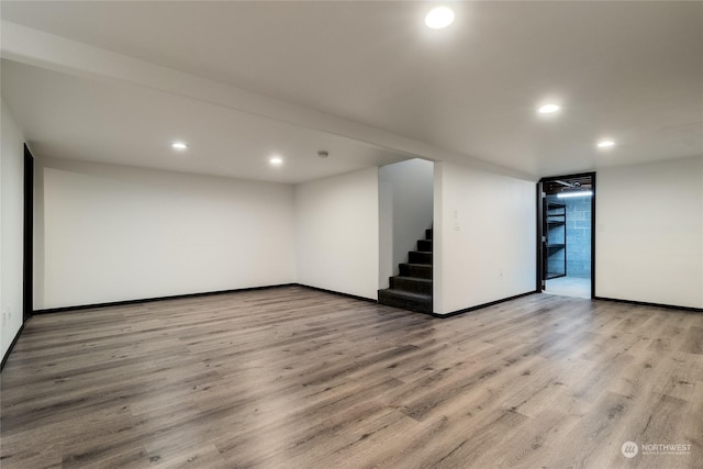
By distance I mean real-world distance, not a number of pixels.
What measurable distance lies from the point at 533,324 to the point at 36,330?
6004 millimetres

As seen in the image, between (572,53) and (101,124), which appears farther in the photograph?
(101,124)

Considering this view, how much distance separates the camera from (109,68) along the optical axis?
2.07 m

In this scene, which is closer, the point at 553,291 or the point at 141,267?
the point at 141,267

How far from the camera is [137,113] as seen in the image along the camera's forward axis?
306 cm

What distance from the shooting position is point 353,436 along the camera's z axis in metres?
1.91

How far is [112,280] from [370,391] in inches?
190

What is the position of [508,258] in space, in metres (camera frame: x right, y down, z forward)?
(2.68, 0.41, 5.71)

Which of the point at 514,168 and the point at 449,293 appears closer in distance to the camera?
the point at 449,293

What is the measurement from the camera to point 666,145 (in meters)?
4.16

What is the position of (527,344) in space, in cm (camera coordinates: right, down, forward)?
(183, 114, 348)

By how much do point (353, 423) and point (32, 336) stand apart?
3887 millimetres

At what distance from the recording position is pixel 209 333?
152 inches

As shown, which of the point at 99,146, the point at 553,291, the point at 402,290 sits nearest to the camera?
the point at 99,146

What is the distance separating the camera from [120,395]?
94.0 inches

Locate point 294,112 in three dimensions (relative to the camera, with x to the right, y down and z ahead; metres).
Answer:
(-0.49, -1.05, 2.87)

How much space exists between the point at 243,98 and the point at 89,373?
2.57 m

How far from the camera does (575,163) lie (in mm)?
5156

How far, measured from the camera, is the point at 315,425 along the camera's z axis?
2.02 meters

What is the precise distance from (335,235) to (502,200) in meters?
2.98

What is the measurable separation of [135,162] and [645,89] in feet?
20.0

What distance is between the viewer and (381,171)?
5523 millimetres

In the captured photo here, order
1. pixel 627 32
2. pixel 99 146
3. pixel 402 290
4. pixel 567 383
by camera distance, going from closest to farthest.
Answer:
pixel 627 32 < pixel 567 383 < pixel 99 146 < pixel 402 290
